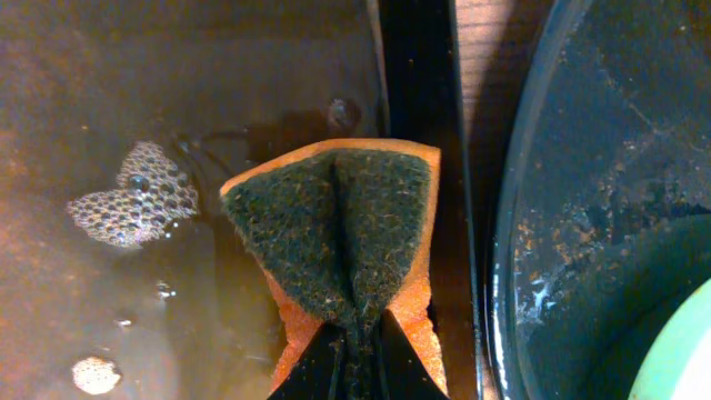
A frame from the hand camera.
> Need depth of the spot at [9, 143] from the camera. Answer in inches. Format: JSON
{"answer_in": 3.9}
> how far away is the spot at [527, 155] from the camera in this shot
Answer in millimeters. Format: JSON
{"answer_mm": 122}
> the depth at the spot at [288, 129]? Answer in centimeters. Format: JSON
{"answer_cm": 11.2}
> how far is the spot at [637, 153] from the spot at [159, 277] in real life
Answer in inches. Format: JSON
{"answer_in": 6.8}
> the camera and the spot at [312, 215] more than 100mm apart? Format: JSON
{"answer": false}
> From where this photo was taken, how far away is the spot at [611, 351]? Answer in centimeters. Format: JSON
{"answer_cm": 14.4}
